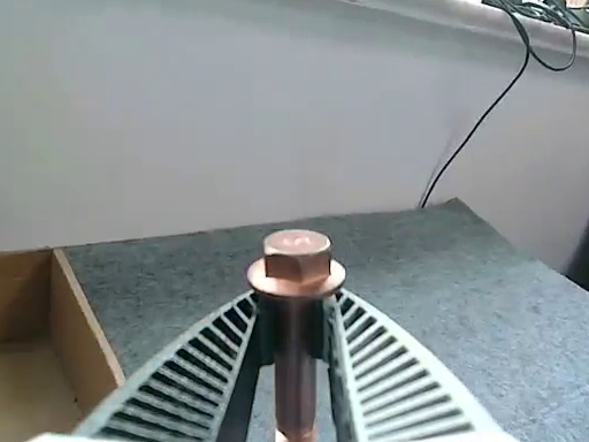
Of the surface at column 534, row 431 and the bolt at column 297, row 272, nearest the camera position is the bolt at column 297, row 272.
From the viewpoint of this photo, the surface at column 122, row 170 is 44.8 centimetres away.
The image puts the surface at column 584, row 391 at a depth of 44.7 centimetres.
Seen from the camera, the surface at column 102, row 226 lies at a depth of 46.1 centimetres.
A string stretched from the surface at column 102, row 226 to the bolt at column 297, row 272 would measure 39.6 centimetres.
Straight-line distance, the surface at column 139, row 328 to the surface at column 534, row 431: 29.9 centimetres.
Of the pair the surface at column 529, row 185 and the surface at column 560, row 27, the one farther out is the surface at column 529, row 185.
